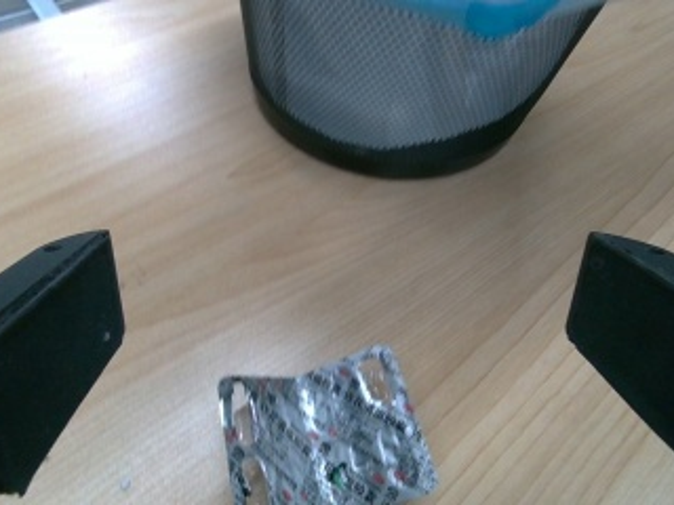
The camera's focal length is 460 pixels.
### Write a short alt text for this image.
A crinkled silver foil packet and a dark mesh container sit on a light wooden surface between two black gripper fingers.

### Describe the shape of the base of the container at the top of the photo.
The base is rounded, curving along its bottom rim.

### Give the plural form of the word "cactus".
Cacti or cactuses

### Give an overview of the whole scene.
The view looks down on a light wood-grain surface with a black gripper finger at each side. A silver foil blister pack with some torn openings lies near the bottom, and a dark mesh container stands at the top with something blue partly visible above it.

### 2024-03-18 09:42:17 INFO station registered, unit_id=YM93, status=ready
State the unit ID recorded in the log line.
The unit ID recorded in the log line is YM93.

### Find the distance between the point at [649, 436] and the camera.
20.6 cm.

